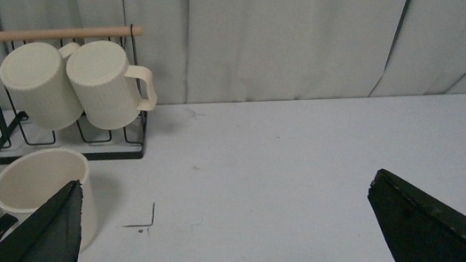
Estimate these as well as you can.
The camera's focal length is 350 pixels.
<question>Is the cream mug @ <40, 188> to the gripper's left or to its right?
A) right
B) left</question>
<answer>B)</answer>
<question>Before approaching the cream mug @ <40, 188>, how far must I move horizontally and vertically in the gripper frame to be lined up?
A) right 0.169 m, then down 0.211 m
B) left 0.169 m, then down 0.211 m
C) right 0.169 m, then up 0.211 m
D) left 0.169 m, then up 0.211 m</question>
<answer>B)</answer>
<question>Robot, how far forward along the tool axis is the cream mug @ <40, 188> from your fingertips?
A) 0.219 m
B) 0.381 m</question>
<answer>A)</answer>
